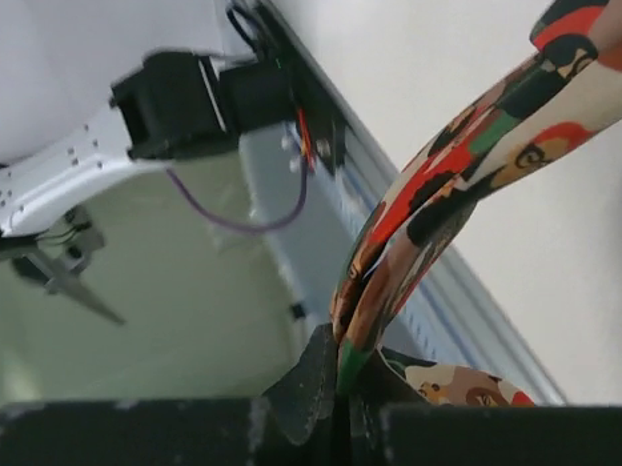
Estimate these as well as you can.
1. how much to nudge the hand left or right for the patterned cloth at (x=618, y=40)
Right: 1.6 inches
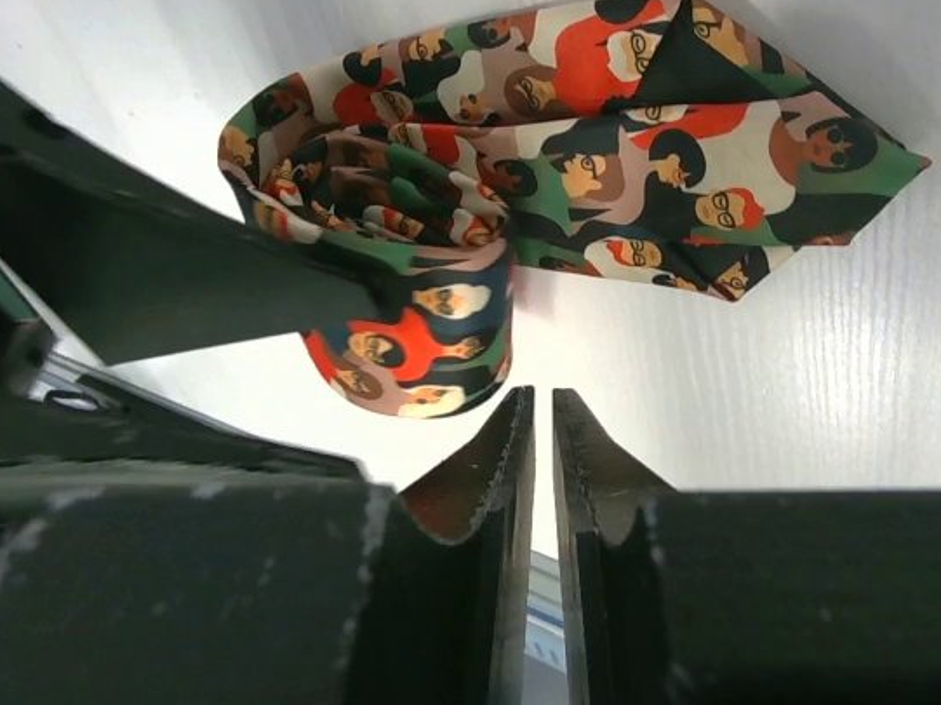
2. how much to nudge the hand left or right for the patterned cloth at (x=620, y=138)
Right: 0.9 inches
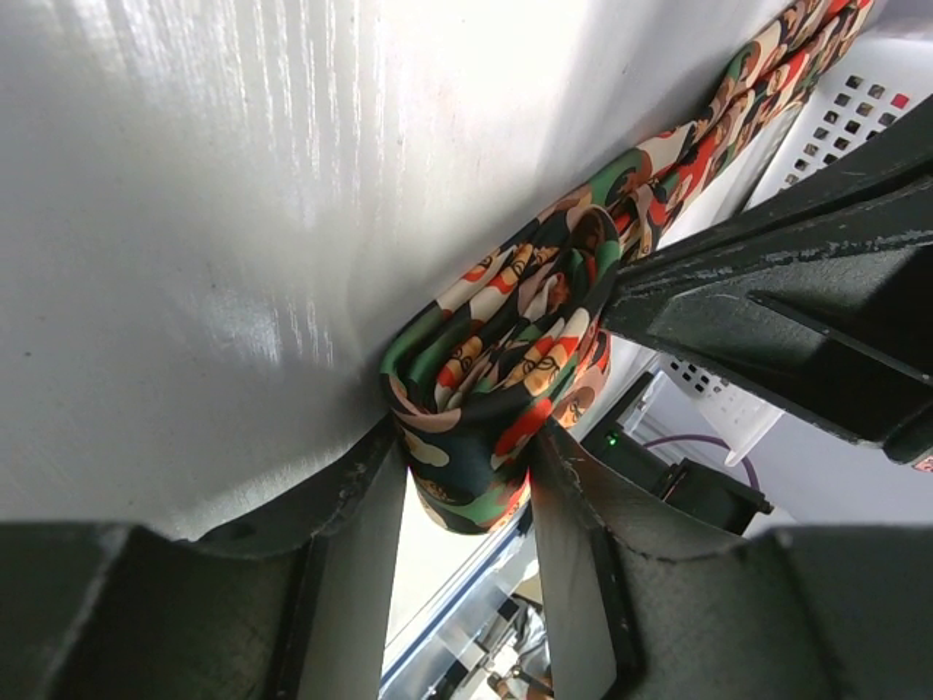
3. how much to nudge the hand left or right for the patterned cloth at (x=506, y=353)
Right: 0.5 inches
